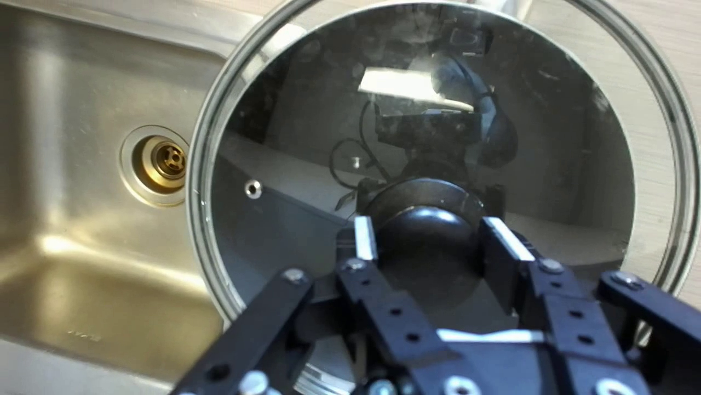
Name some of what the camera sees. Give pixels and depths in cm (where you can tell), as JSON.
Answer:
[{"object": "sink basin", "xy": [99, 258], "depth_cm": 62.6}, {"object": "glass lid", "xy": [421, 142]}]

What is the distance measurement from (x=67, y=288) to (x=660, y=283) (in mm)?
685

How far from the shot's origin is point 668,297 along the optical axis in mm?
110

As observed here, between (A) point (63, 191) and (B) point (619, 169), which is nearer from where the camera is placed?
(B) point (619, 169)

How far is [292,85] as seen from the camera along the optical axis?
20.5 cm

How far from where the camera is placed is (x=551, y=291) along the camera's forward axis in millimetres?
108

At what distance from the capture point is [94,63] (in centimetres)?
53.3

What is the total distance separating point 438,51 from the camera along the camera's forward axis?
19.6cm

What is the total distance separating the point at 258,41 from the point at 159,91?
15.85 inches

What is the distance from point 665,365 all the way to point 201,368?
0.382ft

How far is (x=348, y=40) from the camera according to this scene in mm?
197

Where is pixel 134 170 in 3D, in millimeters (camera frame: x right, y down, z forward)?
(-317, -42, 587)

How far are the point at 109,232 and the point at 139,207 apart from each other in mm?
72

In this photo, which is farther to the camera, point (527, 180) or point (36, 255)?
point (36, 255)

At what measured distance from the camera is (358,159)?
211mm

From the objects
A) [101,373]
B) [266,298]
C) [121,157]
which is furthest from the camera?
[121,157]

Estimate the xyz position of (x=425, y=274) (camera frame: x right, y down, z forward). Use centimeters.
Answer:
(2.9, 3.0, 16.2)

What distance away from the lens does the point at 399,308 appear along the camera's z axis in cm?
9.9
